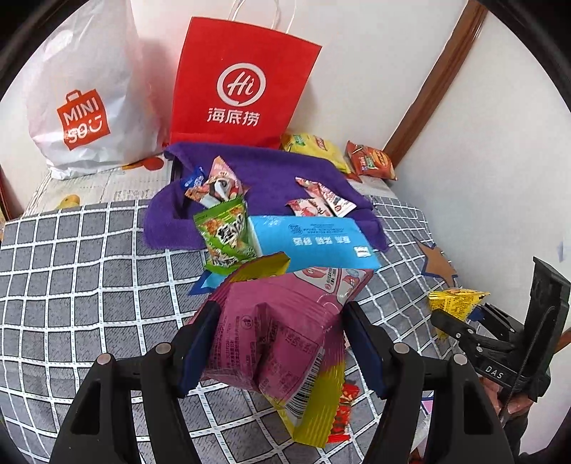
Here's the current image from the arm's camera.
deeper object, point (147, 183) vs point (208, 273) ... point (147, 183)
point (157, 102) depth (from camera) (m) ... 0.300
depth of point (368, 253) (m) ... 0.265
